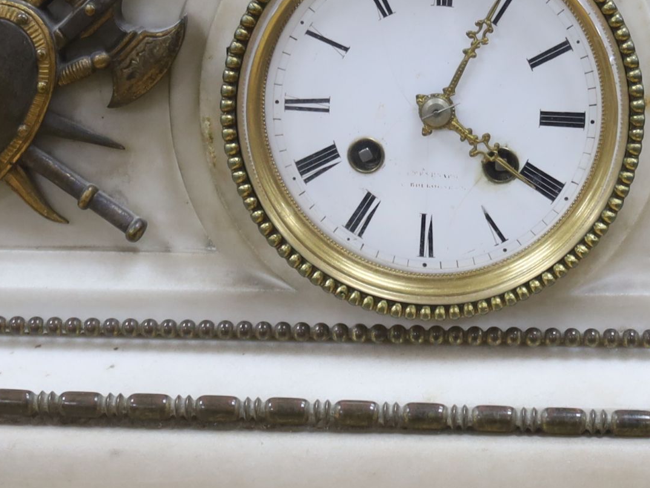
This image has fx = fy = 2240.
> Estimate how far from the lens the gilt bezel seen at (492, 276) is. Report lengths in inches.
24.0 in
> How far is the beaded gilt border seen at (623, 74) away from the clock dial seen at (436, 115) (inches)?
2.0 in
> At what distance from the camera does the beaded gilt border seen at (623, 74) appear (inches)?
23.6 in
